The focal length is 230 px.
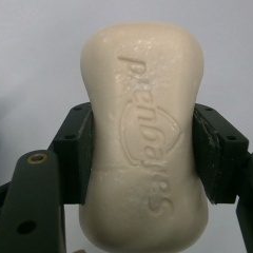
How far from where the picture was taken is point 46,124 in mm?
210

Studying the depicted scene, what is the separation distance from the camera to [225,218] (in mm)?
194

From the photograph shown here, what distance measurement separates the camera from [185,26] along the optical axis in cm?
23.8

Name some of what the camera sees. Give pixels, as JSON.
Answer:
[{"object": "bar", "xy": [146, 142]}]

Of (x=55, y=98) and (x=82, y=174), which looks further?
(x=55, y=98)

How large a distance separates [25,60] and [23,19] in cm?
4.8

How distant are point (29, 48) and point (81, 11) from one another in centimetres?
6.7

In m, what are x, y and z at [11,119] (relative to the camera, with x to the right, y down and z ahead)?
(-0.106, -0.006, 0.209)

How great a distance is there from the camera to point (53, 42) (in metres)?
0.231

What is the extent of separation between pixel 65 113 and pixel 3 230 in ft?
0.560

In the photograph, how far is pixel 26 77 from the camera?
0.220 metres

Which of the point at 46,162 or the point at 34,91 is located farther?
the point at 34,91

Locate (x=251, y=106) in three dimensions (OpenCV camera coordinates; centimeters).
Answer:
(12.1, -1.9, 22.0)

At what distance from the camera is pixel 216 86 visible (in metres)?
0.224

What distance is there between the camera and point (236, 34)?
0.782 ft

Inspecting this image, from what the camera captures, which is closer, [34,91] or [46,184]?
[46,184]

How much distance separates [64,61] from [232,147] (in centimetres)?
19.3

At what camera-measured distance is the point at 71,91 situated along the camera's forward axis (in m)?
0.218
